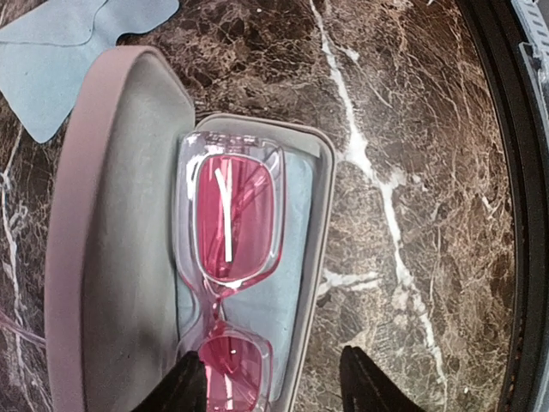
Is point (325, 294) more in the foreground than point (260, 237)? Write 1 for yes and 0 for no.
0
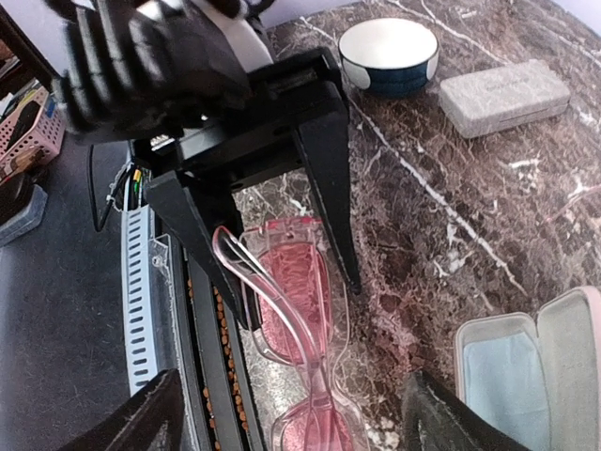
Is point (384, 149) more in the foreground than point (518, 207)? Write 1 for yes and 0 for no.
0
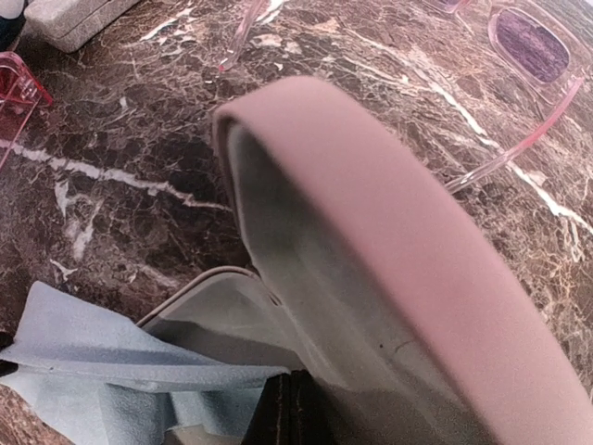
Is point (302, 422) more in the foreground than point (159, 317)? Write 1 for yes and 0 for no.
1
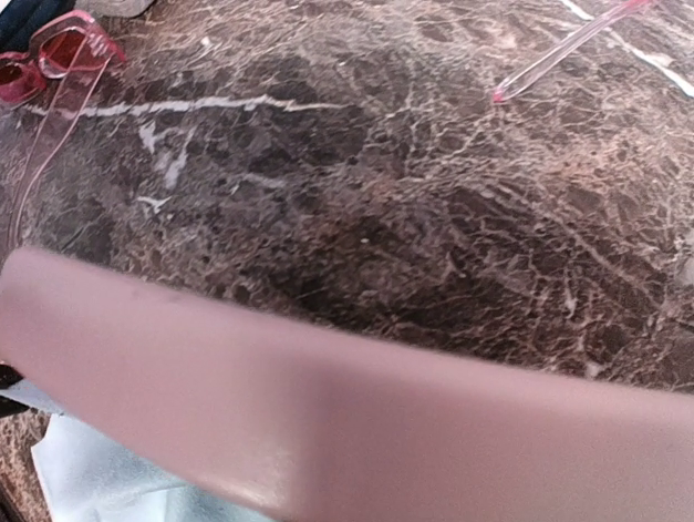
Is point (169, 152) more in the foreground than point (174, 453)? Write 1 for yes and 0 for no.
0
